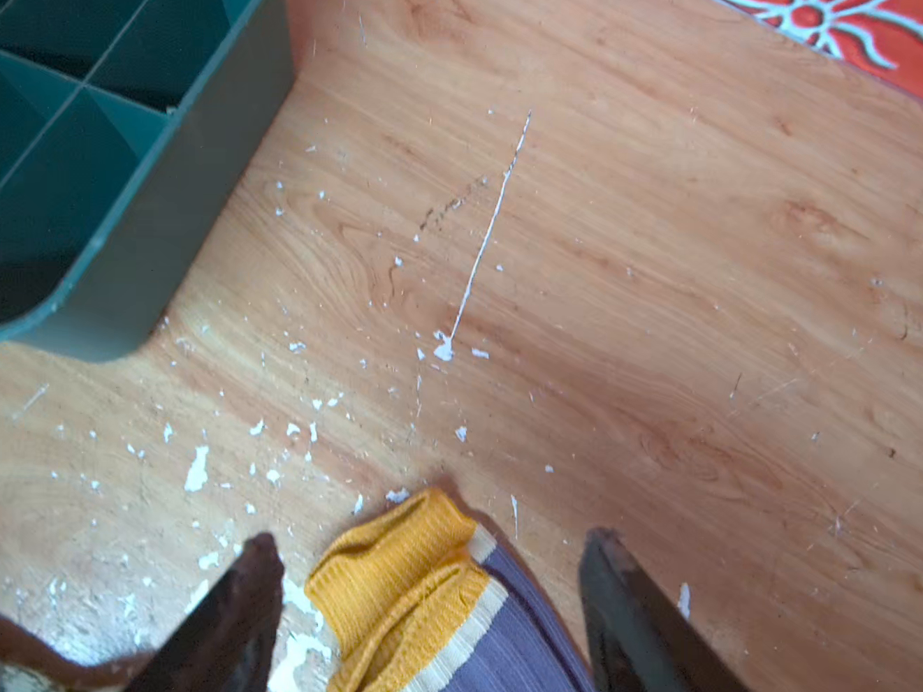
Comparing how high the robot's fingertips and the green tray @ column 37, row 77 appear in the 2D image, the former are lower.
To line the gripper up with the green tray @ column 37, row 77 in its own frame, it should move 198 mm left and 69 mm up.
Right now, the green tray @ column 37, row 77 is 289 mm from the gripper tips.
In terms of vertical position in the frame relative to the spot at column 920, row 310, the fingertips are further down.
